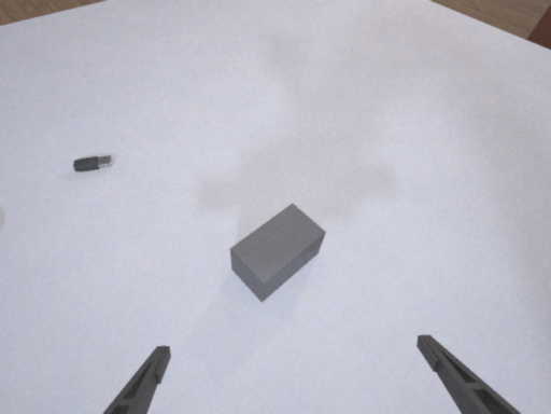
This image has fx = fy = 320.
Question: Can you tell how far the USB stick at (x=92, y=163) is from the camera (inches)?
Answer: 12 inches.

Question: Tell me if pixel (x=244, y=127) is farther away than the block at (x=276, y=251). Return a boolean.
Answer: True

Question: From where this photo was taken, how far away is pixel (x=246, y=16) (inches)?
Answer: 21 inches.

Question: Pixel (x=112, y=279) is how far from the camera (inches)?
Answer: 10 inches.

Question: Between pixel (x=508, y=243) and pixel (x=66, y=3), which is at greater depth?
Answer: Pixel (x=66, y=3).

Question: What is the Euclidean distance between pixel (x=244, y=127) and the block at (x=276, y=251) (inches)?
Answer: 7 inches.

Question: Give an estimate of the distance between the USB stick at (x=92, y=163) and pixel (x=66, y=3). (Unit: inches)
Answer: 105 inches.

